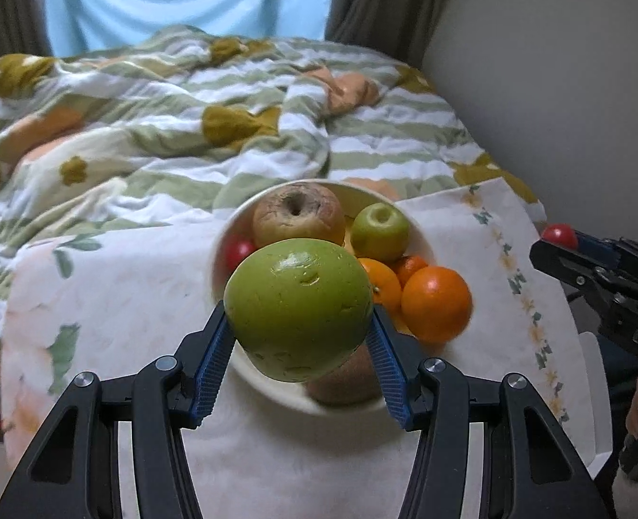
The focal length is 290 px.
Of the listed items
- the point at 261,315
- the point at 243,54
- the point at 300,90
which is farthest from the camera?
the point at 243,54

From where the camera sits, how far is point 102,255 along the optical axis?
0.721ft

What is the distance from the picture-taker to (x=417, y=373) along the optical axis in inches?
2.95

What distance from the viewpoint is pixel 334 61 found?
84.5cm

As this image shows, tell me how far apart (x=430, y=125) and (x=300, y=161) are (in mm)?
472

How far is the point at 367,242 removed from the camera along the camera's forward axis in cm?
23.5

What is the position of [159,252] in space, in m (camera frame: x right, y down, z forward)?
(-0.143, -0.004, 0.237)

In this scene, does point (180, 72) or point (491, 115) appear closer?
point (180, 72)

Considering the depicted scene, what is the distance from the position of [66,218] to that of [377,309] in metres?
0.59

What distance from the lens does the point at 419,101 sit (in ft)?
2.59

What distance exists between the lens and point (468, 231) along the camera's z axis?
323 millimetres

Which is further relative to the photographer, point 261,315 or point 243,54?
point 243,54

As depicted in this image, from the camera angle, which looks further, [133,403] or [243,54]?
[243,54]

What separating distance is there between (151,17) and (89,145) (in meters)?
0.88

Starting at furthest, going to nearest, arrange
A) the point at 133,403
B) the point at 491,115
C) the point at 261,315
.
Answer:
the point at 491,115
the point at 261,315
the point at 133,403

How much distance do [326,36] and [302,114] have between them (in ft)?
2.84

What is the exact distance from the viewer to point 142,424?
0.05m

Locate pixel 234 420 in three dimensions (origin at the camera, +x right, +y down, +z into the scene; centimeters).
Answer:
(-6.0, 12.0, 18.6)

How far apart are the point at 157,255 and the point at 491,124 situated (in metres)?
1.06

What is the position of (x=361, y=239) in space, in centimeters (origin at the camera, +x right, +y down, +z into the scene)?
(3.5, -1.6, 23.7)

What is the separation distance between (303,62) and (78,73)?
66.1cm

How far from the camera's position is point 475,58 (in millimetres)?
779

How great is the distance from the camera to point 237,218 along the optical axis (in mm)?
228
